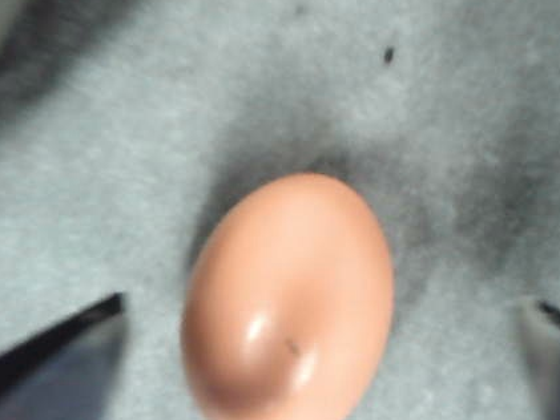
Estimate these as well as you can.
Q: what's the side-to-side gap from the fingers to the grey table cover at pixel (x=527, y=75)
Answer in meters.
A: 0.049 m right
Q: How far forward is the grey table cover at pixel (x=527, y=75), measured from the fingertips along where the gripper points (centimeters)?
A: ~2.9 cm
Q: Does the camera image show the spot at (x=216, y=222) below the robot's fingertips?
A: no
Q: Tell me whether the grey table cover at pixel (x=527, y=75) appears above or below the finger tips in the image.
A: above
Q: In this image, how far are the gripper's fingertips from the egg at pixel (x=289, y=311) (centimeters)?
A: ~2.0 cm
